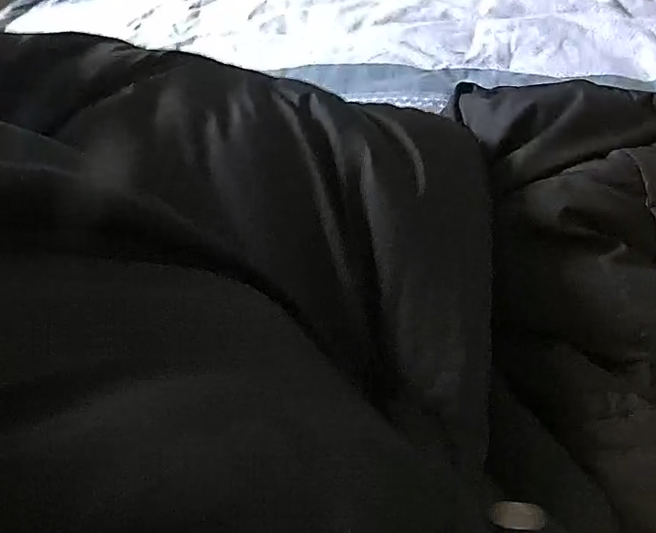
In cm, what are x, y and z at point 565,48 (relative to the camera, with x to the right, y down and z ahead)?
(19.3, -17.2, 39.9)

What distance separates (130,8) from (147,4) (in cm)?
2.7

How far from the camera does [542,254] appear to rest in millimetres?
152

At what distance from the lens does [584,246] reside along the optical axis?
0.495 feet

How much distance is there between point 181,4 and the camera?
2.179 ft

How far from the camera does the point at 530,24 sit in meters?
0.44

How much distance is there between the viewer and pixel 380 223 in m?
0.13

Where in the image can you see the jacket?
(78, 327)

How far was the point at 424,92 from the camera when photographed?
393 millimetres

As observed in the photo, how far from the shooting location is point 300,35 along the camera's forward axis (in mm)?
509

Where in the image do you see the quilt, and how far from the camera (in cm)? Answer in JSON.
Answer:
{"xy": [536, 6], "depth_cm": 46.4}

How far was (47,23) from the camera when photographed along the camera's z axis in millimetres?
798

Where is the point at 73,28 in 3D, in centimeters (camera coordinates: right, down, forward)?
(-36.9, -35.4, 72.1)
